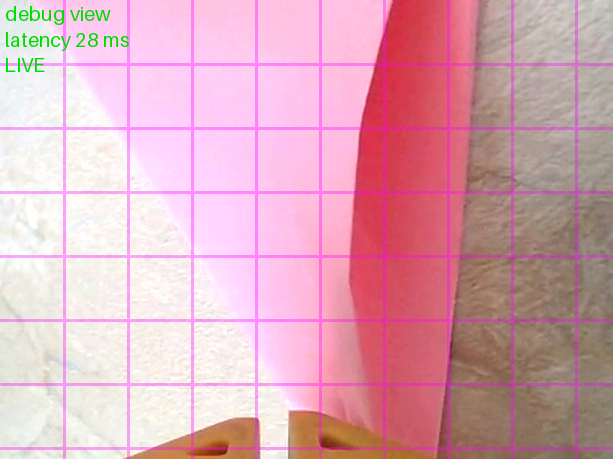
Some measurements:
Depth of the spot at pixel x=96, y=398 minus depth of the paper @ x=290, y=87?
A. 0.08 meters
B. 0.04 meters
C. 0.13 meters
A.
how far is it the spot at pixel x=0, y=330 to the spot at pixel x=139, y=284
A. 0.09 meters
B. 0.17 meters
A.
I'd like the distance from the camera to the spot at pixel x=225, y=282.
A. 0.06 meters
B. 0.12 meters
B.
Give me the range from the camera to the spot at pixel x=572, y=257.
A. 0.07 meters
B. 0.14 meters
A.
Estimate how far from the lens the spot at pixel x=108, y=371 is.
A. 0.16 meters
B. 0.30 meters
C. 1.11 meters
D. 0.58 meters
A.
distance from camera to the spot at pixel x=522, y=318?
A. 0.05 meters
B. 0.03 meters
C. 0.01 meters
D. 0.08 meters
D.
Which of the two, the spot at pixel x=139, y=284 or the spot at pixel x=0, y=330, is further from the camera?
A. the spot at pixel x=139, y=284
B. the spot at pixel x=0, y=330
B.
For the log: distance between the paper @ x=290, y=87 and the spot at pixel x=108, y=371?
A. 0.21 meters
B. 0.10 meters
B.
